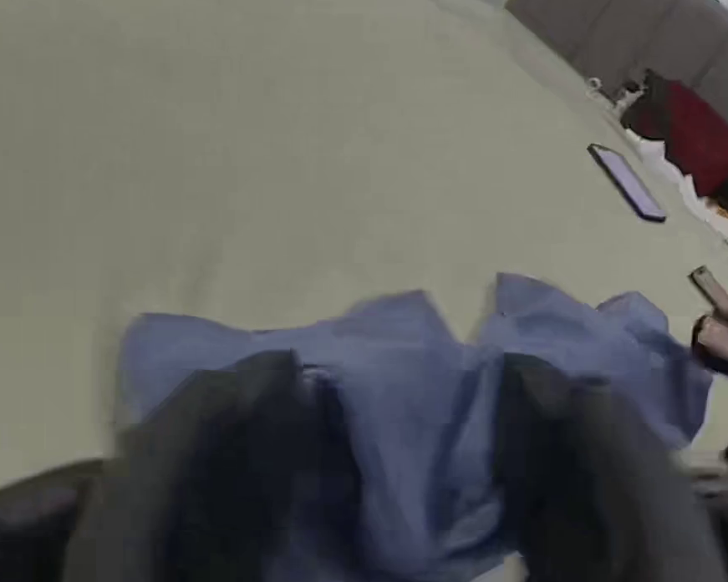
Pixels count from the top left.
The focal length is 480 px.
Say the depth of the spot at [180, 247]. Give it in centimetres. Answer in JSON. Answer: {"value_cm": 25.6}
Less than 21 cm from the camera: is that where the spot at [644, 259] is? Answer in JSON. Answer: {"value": false}
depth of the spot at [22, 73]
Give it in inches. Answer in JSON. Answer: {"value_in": 10.5}
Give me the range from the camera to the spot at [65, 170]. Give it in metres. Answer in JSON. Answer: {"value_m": 0.246}
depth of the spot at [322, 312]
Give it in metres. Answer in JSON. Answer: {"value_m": 0.272}
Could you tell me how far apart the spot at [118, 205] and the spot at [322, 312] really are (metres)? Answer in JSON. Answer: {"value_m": 0.133}
